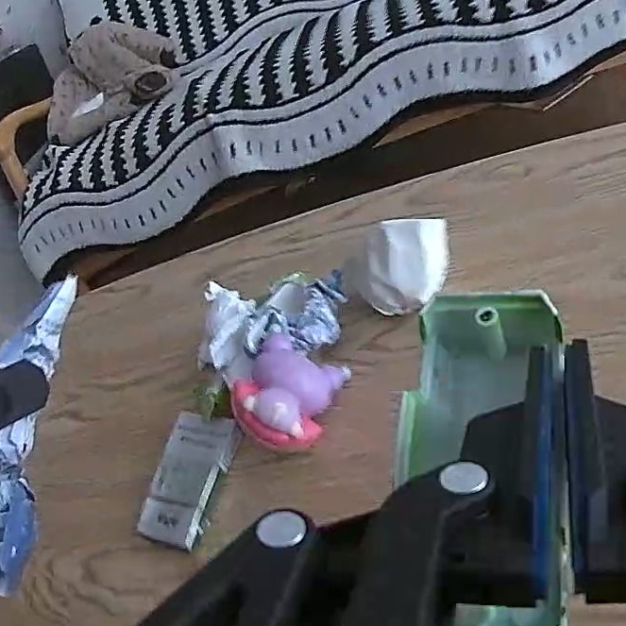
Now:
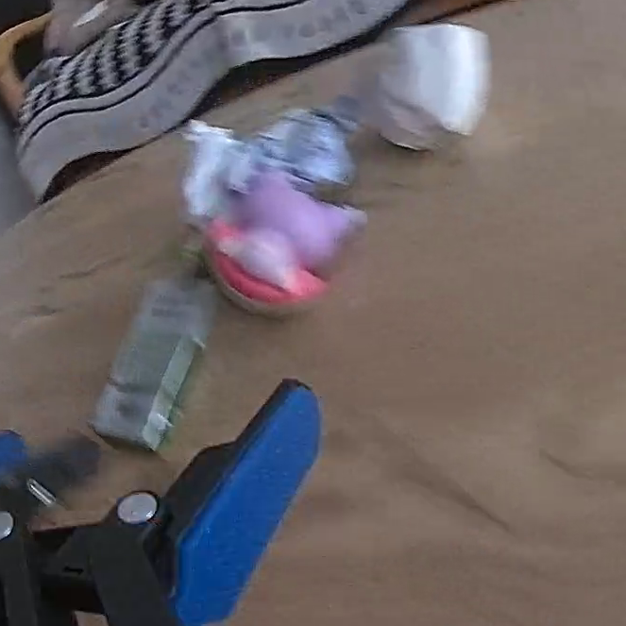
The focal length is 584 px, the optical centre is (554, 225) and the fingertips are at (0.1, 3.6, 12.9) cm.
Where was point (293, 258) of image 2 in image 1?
[298, 410]
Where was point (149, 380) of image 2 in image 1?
[185, 497]
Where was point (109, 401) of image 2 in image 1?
[151, 510]
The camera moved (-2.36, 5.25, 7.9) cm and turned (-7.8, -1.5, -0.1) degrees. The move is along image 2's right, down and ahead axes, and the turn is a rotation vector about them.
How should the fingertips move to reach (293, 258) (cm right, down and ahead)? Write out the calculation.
Same point in image 1: (298, 410)
Lens distortion: too large to triangulate
Depth ≈ 25.4 cm
Right of the camera ≈ -12.3 cm
Down from the camera ≈ 1.5 cm
Offset = (right, down, depth) − fingertips = (-12.3, 1.5, 25.4) − (0.1, 3.6, 12.9) = (-12.4, -2.1, 12.5) cm
Would the fingertips close on that exact spot? no
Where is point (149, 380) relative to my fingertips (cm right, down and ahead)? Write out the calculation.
Same point in image 1: (185, 497)
Lens distortion: too large to triangulate
Depth ≈ 23.2 cm
Right of the camera ≈ -20.3 cm
Down from the camera ≈ 7.8 cm
Offset = (right, down, depth) − fingertips = (-20.3, 7.8, 23.2) − (0.1, 3.6, 12.9) = (-20.4, 4.2, 10.3) cm
Would the fingertips close on that exact spot? no
